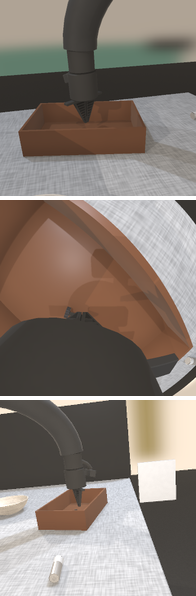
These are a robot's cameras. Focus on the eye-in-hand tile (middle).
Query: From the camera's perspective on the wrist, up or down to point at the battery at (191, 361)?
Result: Down
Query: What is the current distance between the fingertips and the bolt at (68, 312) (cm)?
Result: 2.4 cm
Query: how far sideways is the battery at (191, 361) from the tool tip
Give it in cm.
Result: Right: 26.8 cm
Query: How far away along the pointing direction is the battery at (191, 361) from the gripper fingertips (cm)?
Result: 1.9 cm
